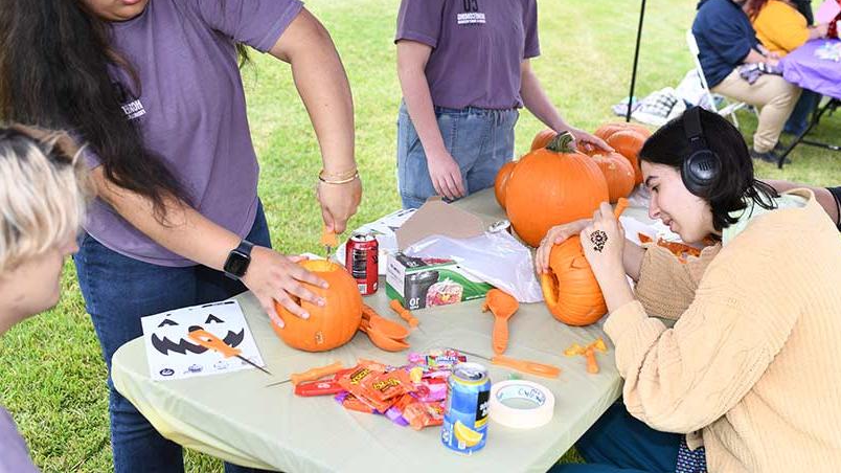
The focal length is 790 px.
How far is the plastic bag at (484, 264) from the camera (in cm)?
226.2
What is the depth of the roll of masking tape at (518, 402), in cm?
162.2
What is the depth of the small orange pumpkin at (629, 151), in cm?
318.2
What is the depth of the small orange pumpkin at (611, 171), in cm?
288.8
